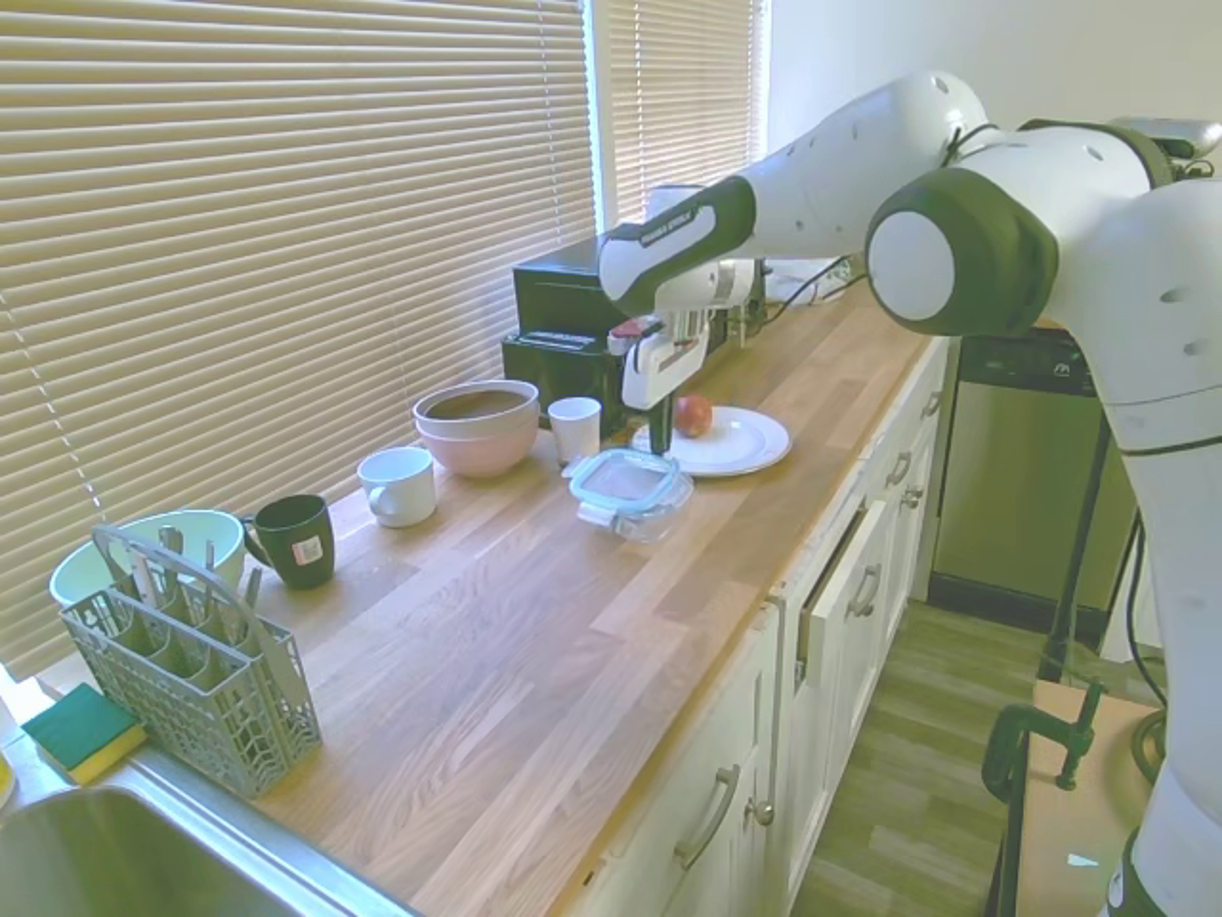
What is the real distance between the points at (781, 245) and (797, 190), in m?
0.050
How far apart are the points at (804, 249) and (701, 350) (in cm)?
40.4
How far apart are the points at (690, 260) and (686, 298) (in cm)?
11.0
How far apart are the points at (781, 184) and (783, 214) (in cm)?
2.4
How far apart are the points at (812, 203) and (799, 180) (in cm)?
2.3
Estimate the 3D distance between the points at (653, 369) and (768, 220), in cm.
30.1
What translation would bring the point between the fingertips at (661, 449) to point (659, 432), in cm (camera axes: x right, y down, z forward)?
-0.4, -2.3, -2.5
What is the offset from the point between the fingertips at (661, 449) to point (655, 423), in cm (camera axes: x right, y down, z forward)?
-1.0, -3.6, -3.0
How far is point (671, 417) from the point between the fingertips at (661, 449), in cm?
5.2
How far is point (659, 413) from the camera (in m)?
1.009
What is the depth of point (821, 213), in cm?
60.6
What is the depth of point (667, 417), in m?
1.012
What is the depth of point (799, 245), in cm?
64.5
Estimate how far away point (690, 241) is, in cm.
70.0
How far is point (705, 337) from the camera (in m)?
1.043
